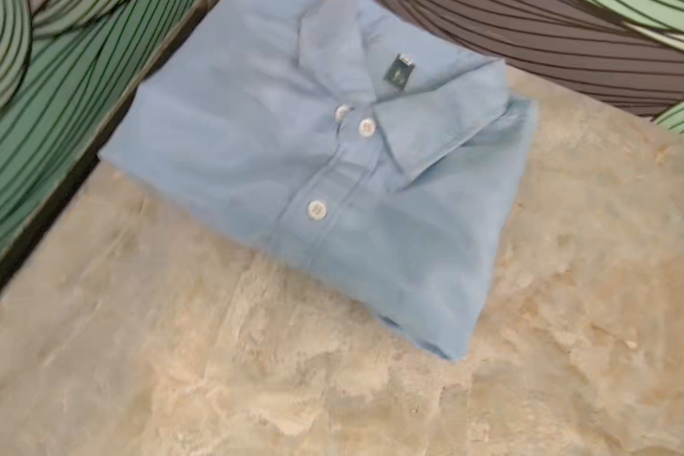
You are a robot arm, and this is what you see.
I'm curious how wide the blue cloth is. Answer in a sentence. That'd be about 9.5 inches.
What's the distance from my viewpoint to the blue cloth? Tell me briefly. Roughly 10.9 inches.
